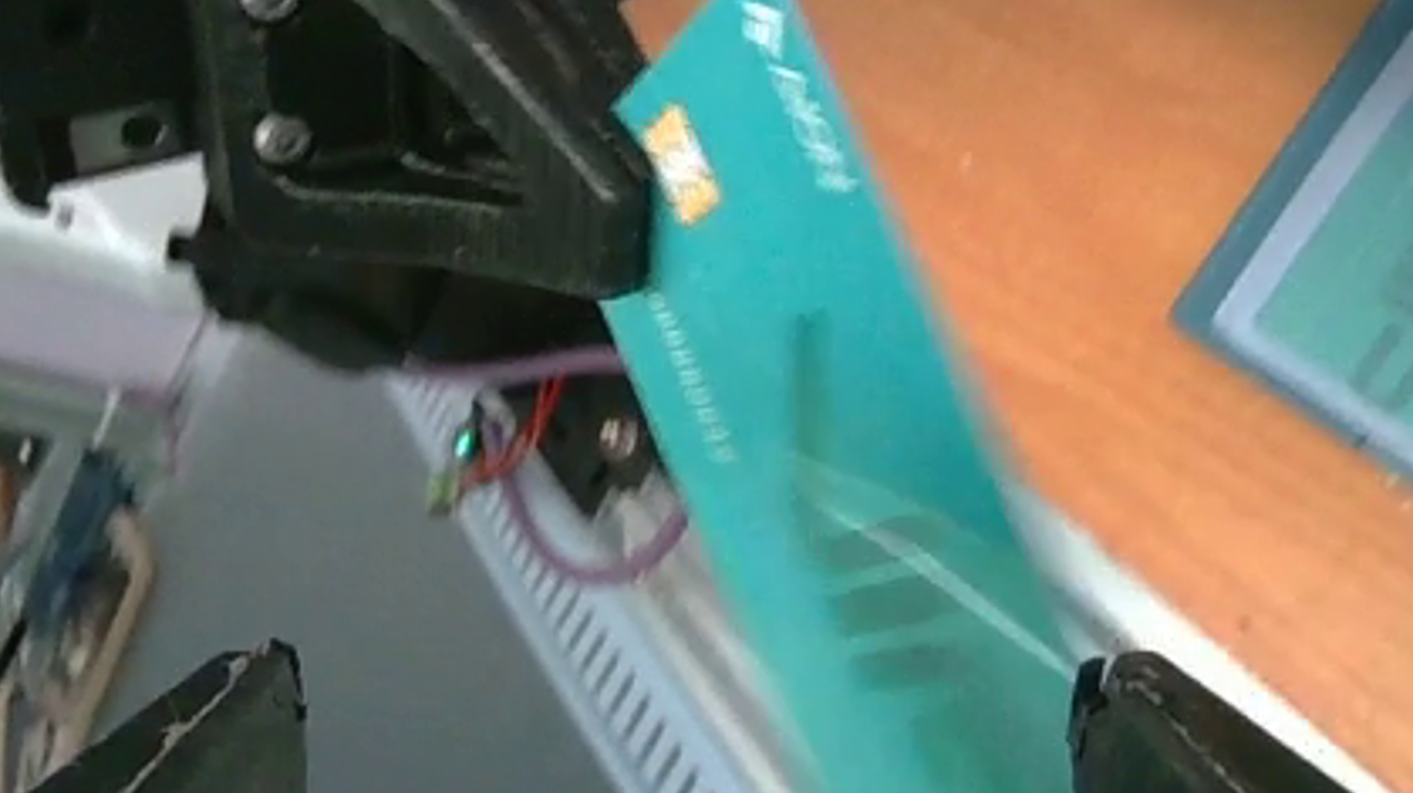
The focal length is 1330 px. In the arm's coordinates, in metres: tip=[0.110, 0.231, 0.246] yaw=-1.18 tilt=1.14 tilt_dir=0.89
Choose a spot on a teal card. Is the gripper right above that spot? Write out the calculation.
Teal card: pixel (811, 409)
Where the gripper would land: (974, 757)
Offset right in the picture ≈ -0.005 m
Offset up in the picture ≈ 0.030 m
Picture right, in the arm's axes = (cos(yaw), sin(yaw)) = (cos(-1.18), sin(-1.18)) = (0.381, -0.925)
Picture up, in the arm's axes = (-sin(yaw), cos(yaw)) = (0.925, 0.381)
Move = offset right × picture right + offset up × picture up = -0.005 × (0.381, -0.925) + 0.030 × (0.925, 0.381) = (0.026, 0.016) m
New position = tip + move = (0.110, 0.231) + (0.026, 0.016) = (0.136, 0.247) m
Length of the move = √(0.026² + 0.016²) = 0.031 m
Lined up (within 0.02 m)? 0.031 ≥ 0.02, so no
